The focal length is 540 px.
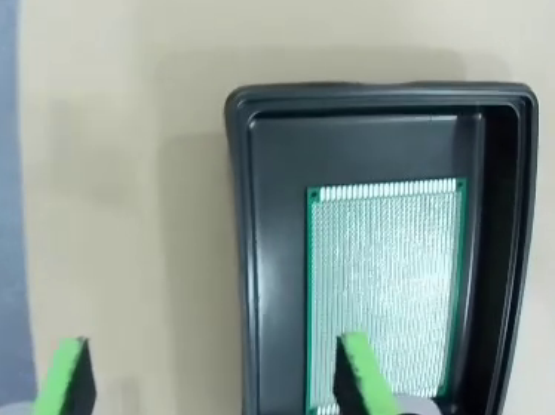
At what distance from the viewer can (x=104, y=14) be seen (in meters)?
0.198

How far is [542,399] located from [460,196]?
16.1 centimetres

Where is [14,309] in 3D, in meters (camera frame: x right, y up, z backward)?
(-0.588, -0.235, -1.089)

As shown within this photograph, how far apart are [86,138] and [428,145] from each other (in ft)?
0.495

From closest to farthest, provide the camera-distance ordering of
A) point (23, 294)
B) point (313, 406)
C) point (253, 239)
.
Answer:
1. point (253, 239)
2. point (313, 406)
3. point (23, 294)

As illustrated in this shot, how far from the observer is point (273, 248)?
0.768 feet

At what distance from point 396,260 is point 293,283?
2.04 inches

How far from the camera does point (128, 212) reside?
22.0cm

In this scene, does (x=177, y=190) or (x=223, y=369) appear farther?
(x=223, y=369)

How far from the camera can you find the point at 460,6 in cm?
23.0

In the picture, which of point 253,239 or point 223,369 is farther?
point 223,369

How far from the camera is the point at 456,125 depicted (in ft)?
0.783

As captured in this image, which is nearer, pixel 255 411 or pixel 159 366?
pixel 255 411

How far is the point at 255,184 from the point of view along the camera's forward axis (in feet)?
0.739

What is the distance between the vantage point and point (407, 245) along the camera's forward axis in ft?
0.821

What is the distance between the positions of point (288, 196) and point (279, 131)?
0.029 meters

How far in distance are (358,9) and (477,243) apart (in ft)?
0.411

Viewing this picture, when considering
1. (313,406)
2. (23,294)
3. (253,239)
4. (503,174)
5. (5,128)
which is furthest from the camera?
(23,294)

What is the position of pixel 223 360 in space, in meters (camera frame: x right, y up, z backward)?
(-0.025, -0.073, -0.246)

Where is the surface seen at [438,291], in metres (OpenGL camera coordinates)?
(0.082, -0.042, -0.260)

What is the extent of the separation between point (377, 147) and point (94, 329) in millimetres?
152

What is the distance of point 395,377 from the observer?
10.49 inches

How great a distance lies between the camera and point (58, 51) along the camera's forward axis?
7.79 inches
